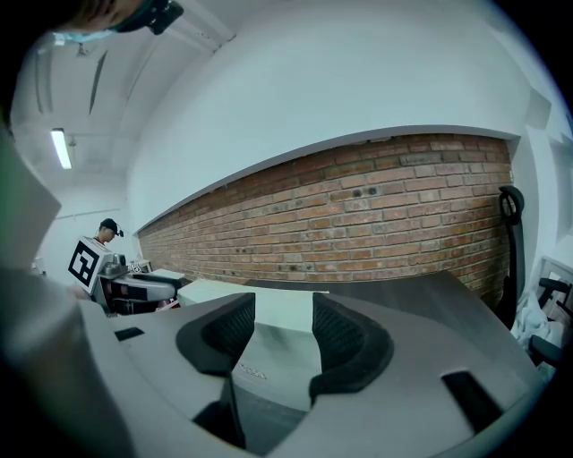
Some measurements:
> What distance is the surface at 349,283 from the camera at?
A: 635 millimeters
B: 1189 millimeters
A
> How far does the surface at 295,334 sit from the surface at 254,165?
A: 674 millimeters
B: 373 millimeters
A
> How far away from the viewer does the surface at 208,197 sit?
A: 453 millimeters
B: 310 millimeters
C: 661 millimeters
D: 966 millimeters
D
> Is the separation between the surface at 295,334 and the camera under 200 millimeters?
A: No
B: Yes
B
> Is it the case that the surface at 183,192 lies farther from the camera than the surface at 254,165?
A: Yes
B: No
A
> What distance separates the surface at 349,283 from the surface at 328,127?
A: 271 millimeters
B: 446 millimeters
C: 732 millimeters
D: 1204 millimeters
C
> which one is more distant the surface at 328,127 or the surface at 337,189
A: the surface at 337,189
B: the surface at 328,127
A
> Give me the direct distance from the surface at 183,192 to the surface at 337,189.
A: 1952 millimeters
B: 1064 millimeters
B
